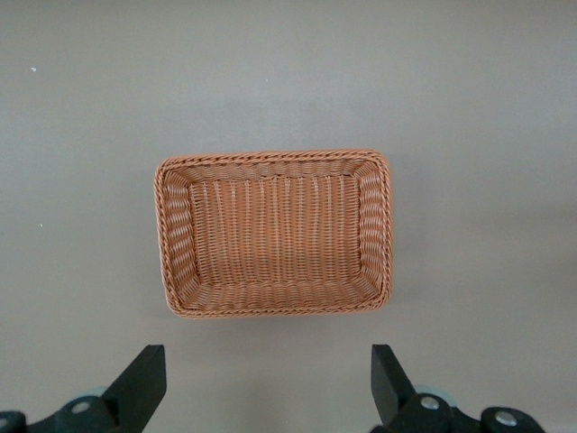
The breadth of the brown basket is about 24.2 cm.
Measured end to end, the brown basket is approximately 34.1 cm.
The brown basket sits 57.2 cm from the camera.
